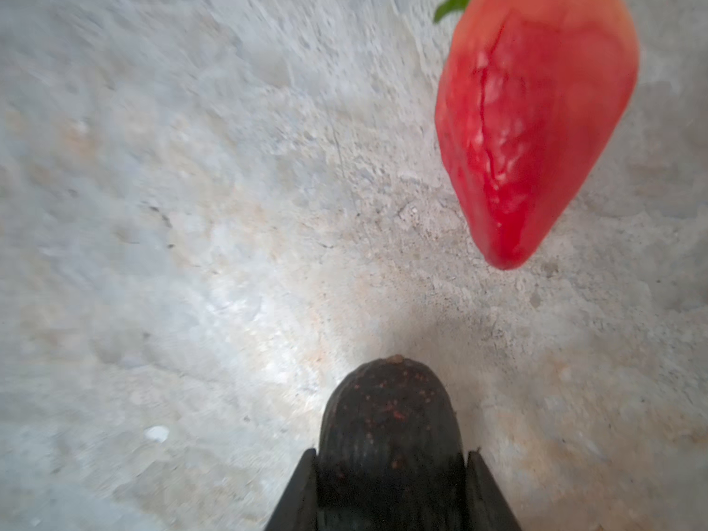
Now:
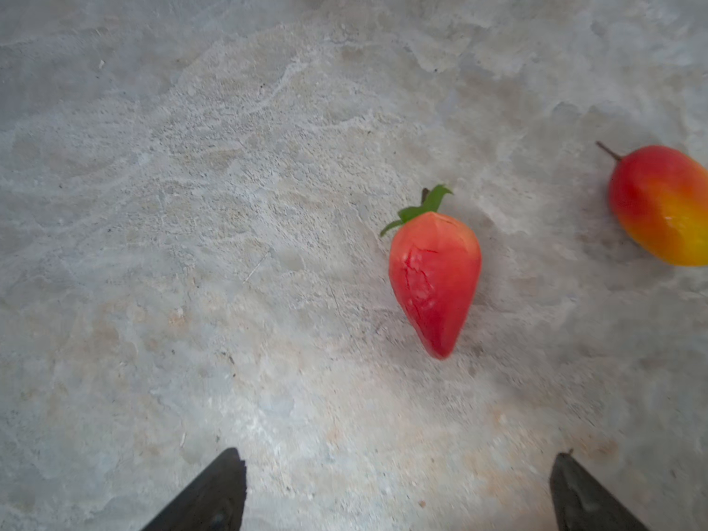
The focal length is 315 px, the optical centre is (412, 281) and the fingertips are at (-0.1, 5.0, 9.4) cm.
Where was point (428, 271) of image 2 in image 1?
[531, 75]
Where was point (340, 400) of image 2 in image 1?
[331, 309]
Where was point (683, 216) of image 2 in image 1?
out of view
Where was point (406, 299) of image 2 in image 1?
[471, 137]
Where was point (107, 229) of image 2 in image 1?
out of view
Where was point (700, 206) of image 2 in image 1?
out of view
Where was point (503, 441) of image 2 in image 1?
[559, 404]
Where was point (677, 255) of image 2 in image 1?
out of view
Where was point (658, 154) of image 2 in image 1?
out of view
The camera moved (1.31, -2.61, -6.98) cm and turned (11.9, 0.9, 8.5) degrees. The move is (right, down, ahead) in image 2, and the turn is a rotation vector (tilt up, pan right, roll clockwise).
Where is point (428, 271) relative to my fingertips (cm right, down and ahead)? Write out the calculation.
In image 1: (531, 75)
Lens distortion: small
With the camera's turn undone = (531, 75) rotated by (-11.9, -0.9, -8.5) degrees = (489, 146)
Disparity in y = 146 - 271 = -125 px
Pixels from centre = 146 - 281 = -135 px
Depth = (focal length · move down - pixels from centre · move ahead) / disparity = (315 · (-2.61) - (-135) · (-6.98)) / (-125) = (-822.15 - 942.3) / (-125) = -1764.45 / (-125) = 14.1 cm
Right of the camera = (x - centre x) · depth / focal length = (428 - 412) · 14.1 / 315 = 0.7 cm
Down from the camera = (y - centre y) · depth / focal length = (271 - 281) · 14.1 / 315 = -0.4 cm
From the fingertips = (right, down, depth) - fingertips = (0.7, -0.4, 14.1) - (-0.1, 5.0, 9.4) = (0.8, -5.4, 4.7) cm
Would closing now pinch that exact spot? no
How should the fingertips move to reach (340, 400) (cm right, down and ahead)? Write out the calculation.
In image 1: (331, 309)
Lens distortion: small, but non-square pixels can throw off triangulation
Depth by eye ≈ 18.8 cm
Right of the camera ≈ -4.3 cm
Down from the camera ≈ 6.6 cm
From the fingertips = (right, down, depth) - fingertips = (-4.3, 6.6, 18.8) - (-0.1, 5.0, 9.4) = (-4.2, 1.6, 9.4) cm
Would closing now pinch that exact spot? no
